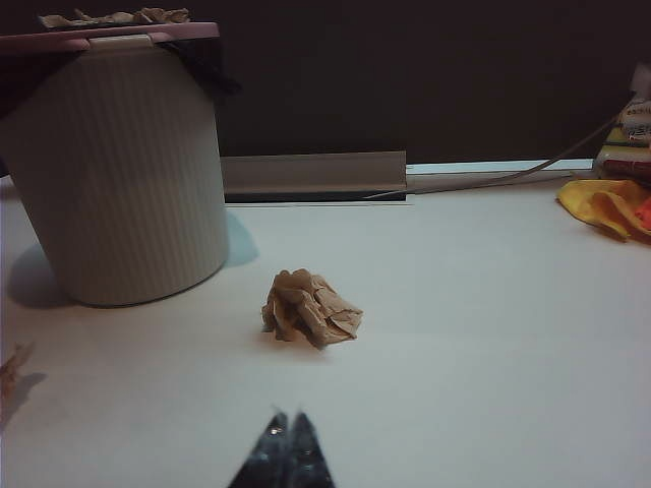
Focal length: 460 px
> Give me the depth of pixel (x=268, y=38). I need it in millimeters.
751 mm
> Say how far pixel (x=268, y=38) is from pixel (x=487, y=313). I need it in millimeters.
570 mm
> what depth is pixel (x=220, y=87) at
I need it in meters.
0.421 m
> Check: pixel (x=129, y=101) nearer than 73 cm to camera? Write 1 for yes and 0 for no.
1
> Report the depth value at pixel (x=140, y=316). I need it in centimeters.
46.3 cm
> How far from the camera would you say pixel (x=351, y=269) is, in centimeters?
51.9 cm
